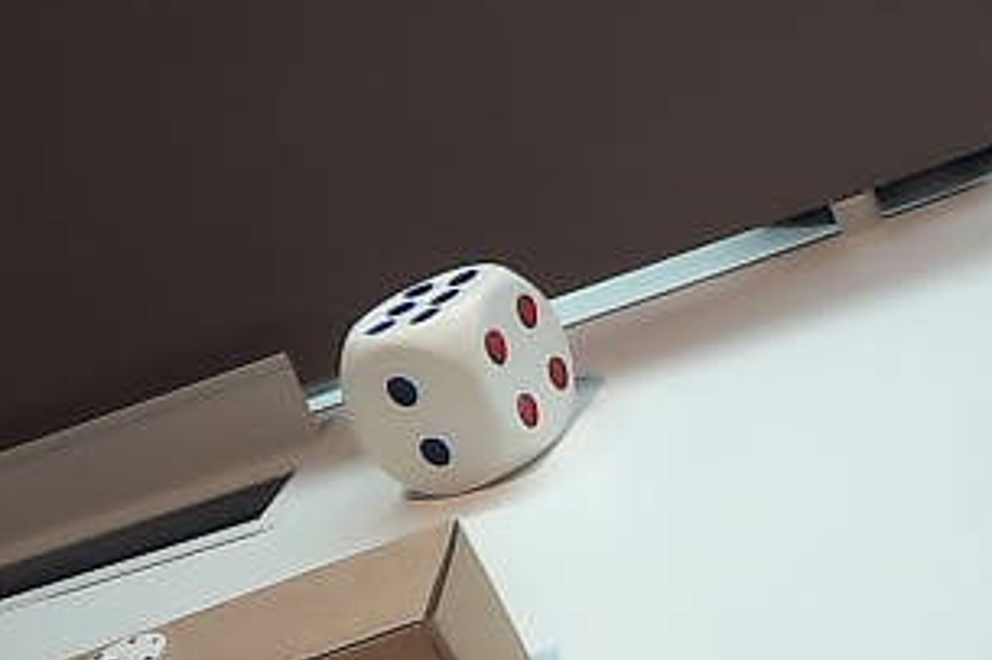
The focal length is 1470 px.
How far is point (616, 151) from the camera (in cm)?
76.6
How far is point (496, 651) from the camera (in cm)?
46.0
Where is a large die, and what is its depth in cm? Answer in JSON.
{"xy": [456, 372], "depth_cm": 64.4}
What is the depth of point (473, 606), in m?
0.46
